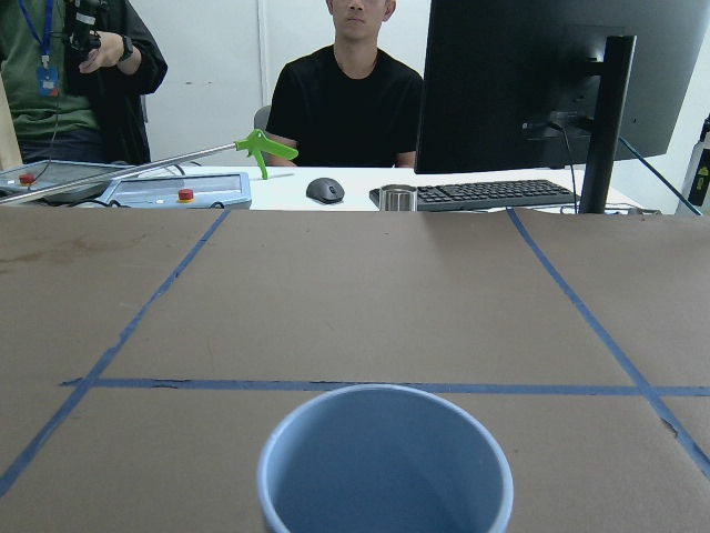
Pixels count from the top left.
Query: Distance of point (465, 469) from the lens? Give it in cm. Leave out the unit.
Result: 18.0
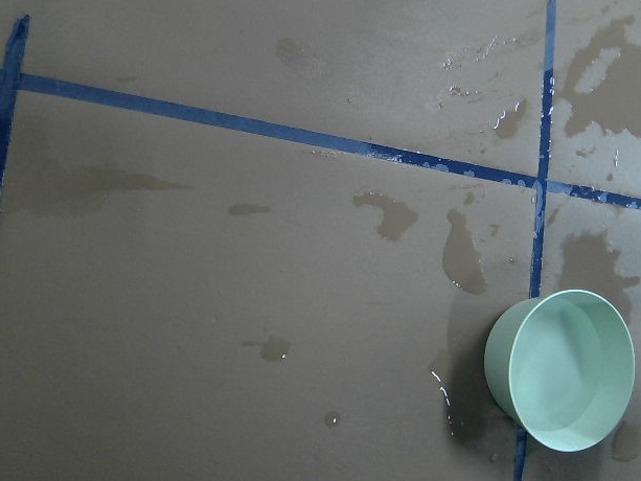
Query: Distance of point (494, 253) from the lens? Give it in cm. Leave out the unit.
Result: 39.4
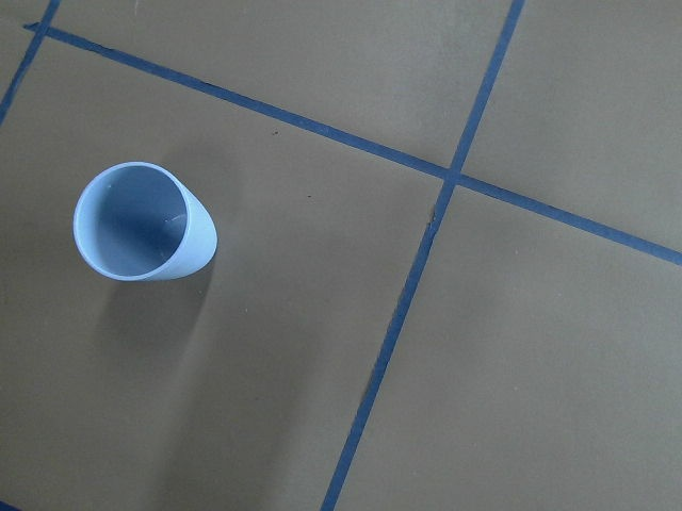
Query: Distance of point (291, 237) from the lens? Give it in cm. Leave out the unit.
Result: 42.3
